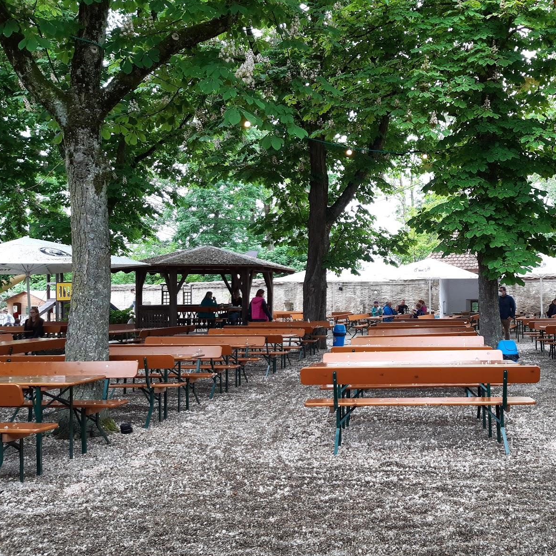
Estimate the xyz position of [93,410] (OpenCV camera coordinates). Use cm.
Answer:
(-187, 135, 626)

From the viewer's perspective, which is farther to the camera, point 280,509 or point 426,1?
point 426,1

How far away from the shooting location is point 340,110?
39.2 feet

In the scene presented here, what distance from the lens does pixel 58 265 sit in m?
13.3

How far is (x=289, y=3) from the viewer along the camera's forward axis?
6.60 metres

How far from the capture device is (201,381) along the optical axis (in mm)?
10954

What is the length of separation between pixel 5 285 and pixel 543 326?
1533cm

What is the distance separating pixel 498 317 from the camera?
36.3 feet

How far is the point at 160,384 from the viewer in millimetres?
7482

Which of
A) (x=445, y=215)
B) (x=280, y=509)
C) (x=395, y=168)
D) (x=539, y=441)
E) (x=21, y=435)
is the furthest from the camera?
(x=395, y=168)

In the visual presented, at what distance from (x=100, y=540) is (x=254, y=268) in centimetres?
1644

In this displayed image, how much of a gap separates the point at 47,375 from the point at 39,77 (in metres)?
3.04

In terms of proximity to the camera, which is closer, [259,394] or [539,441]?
[539,441]

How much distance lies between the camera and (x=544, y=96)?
10659 millimetres

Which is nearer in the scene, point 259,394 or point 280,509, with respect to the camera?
point 280,509

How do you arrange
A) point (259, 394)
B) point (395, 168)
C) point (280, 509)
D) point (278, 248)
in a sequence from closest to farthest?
point (280, 509)
point (259, 394)
point (395, 168)
point (278, 248)

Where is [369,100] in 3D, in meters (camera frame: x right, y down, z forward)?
(1.68, -3.27, 11.36)

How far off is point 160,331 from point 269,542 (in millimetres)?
9522

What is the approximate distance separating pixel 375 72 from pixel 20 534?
9.62 metres

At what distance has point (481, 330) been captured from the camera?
11172 mm

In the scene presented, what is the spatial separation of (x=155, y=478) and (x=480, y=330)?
7856 mm

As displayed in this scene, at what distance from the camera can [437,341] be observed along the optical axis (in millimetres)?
9166

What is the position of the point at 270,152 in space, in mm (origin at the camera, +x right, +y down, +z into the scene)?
(-177, -2925, 14371)
